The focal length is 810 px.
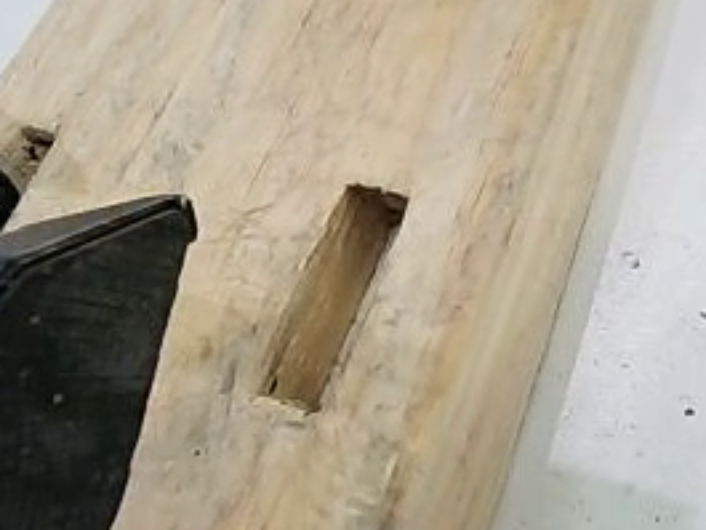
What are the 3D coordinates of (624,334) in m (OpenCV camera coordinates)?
(0.044, 0.012, 0.129)

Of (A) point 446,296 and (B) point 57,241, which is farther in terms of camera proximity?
(A) point 446,296

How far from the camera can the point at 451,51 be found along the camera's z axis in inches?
5.49

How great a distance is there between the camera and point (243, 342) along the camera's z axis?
13.5cm

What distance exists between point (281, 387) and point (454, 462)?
0.099 ft

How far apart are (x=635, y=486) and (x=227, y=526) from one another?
5.8 centimetres

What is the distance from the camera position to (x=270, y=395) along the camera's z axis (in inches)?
5.12

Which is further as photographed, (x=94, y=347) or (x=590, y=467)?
(x=590, y=467)

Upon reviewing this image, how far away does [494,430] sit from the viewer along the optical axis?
0.124m

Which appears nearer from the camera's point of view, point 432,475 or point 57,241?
point 57,241

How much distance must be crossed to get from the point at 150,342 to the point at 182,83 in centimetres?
8.9

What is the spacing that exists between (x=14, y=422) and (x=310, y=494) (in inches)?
2.11

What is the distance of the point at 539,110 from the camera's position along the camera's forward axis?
125mm

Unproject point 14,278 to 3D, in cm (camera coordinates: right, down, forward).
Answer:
(-2.7, 0.1, 7.4)

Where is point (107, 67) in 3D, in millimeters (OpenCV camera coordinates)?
(-53, -44, 188)

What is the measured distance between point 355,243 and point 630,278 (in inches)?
1.84

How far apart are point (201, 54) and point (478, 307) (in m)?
0.090

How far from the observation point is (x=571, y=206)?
13.3 centimetres

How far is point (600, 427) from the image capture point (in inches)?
4.94

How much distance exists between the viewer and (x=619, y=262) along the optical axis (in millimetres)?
134

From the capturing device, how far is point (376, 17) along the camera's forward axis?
0.500 ft
